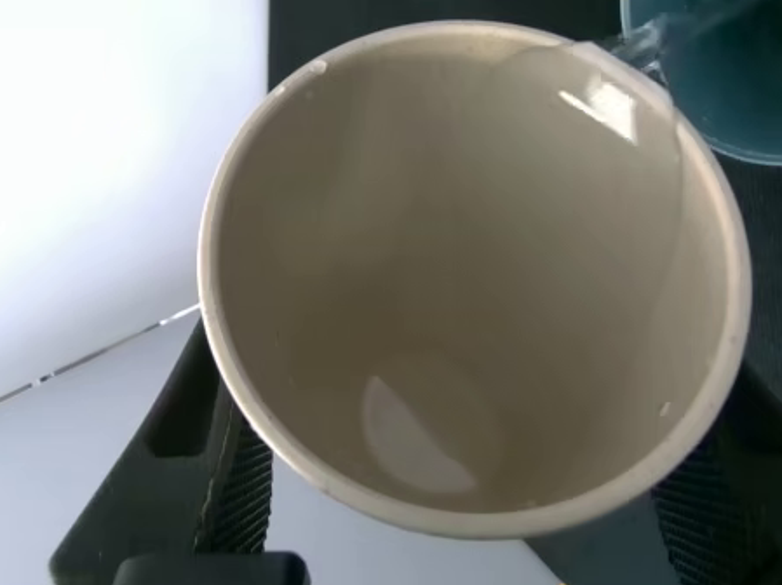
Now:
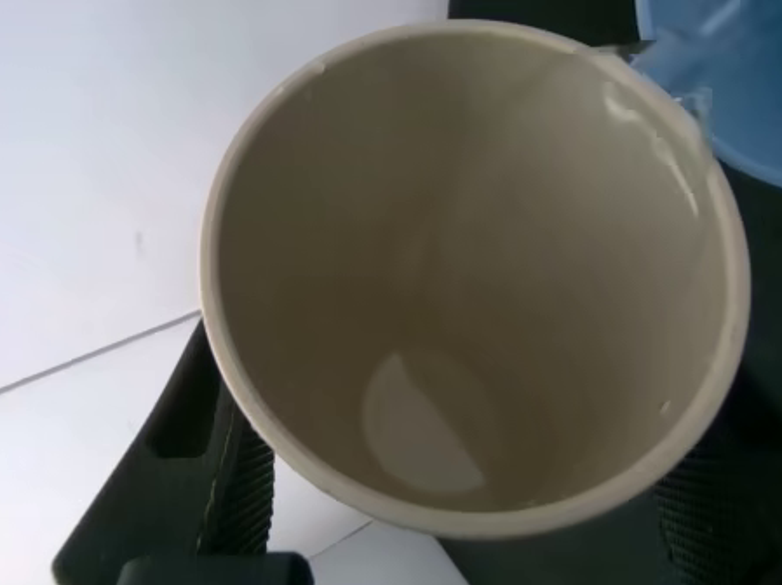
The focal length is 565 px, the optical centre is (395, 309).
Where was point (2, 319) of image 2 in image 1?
out of view
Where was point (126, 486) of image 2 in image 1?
on the gripper
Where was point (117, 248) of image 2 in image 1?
out of view
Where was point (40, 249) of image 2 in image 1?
out of view
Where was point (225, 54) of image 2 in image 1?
out of view
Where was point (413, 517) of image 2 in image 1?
on the gripper
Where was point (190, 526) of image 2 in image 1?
on the gripper
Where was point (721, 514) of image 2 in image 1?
on the gripper
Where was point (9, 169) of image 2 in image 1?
out of view
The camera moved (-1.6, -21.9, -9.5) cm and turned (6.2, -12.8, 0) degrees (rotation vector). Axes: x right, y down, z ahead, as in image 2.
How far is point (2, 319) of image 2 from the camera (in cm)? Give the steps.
Same point in image 1: out of view, so can't triangulate
Depth ~ 33.6 cm
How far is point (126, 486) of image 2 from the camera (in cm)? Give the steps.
Same point in image 1: it moves with the camera, so can't triangulate
Depth ~ 7.5 cm
